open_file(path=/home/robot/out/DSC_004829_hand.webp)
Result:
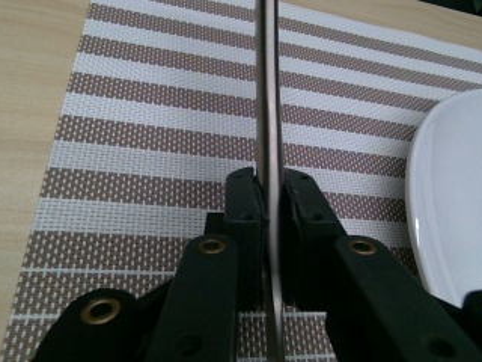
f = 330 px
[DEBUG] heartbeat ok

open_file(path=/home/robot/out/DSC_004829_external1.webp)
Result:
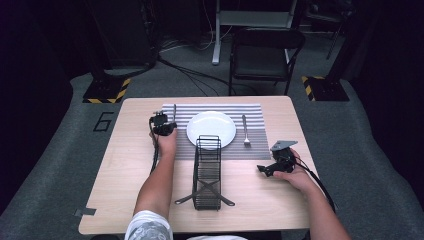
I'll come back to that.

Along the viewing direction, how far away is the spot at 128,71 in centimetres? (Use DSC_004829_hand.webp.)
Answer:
14.0 cm
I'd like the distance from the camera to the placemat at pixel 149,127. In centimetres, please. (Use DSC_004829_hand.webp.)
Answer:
12.9 cm
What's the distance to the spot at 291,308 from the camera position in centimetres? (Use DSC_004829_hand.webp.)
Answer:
10.7 cm
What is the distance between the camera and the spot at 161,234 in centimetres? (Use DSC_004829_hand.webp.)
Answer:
11.0 cm
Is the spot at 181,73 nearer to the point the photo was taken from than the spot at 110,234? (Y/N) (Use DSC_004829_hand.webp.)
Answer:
N
